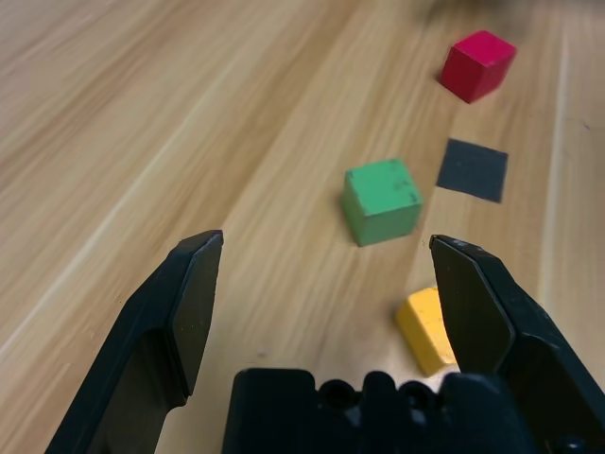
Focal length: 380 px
the green block at [381, 201] distance from viewpoint: 23.1 cm
point [531, 153] distance from viewpoint: 29.5 cm
point [561, 436] distance from viewpoint: 6.7 cm
point [100, 326] distance from viewpoint: 23.5 cm
point [82, 319] distance from viewpoint: 23.8 cm
point [75, 216] distance from viewpoint: 28.2 cm
3D dist point [531, 153] to the green block at [381, 201]: 15.6 cm
